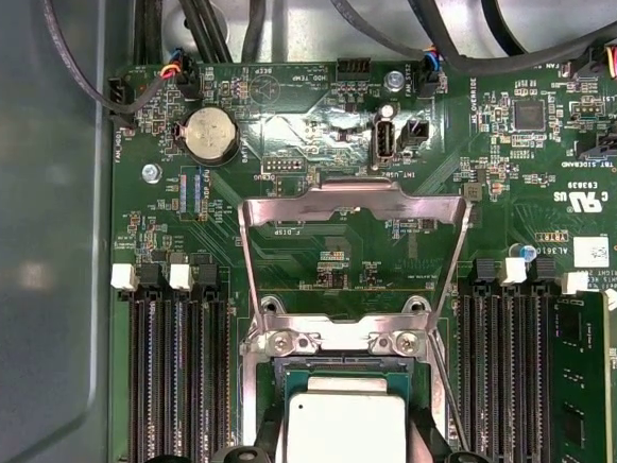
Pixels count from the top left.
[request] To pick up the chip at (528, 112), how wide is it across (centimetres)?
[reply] 1.1 centimetres
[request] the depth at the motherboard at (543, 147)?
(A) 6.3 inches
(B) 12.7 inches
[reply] (A) 6.3 inches
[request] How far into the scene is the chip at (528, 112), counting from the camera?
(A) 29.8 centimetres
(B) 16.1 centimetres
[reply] (B) 16.1 centimetres
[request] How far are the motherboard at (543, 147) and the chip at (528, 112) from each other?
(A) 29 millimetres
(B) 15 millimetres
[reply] (B) 15 millimetres
